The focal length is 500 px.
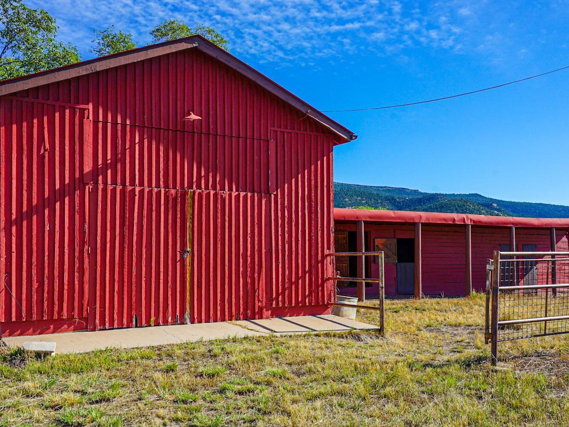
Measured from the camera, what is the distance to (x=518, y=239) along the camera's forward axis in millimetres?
20099

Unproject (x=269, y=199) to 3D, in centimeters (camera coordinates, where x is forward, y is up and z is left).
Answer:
(1061, 29, 30)

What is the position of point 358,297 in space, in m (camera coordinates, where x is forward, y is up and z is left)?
(12.10, -2.06, -1.84)

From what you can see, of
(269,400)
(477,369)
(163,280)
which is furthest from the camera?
(163,280)

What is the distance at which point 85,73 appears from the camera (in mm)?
9184

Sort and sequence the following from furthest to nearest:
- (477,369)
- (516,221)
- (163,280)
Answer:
(516,221) > (163,280) > (477,369)

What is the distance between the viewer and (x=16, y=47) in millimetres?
16704

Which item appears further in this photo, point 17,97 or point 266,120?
point 266,120

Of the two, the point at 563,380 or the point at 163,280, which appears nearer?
the point at 563,380

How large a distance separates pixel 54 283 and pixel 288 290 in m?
4.40

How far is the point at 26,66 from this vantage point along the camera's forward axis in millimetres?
16976

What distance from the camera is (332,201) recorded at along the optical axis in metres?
11.5

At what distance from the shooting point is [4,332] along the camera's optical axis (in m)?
8.48

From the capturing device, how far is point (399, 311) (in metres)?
12.4

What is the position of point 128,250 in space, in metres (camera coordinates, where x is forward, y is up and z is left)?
(9.28, -0.68, 2.79)

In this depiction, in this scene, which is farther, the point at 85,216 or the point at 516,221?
the point at 516,221

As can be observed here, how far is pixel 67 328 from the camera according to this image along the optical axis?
28.9 ft

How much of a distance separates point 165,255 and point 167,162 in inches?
69.2

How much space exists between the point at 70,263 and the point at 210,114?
382 centimetres

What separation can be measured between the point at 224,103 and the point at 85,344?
17.3 ft

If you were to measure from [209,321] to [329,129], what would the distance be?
16.1 feet

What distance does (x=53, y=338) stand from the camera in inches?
326

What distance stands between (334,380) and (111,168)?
5.66 m
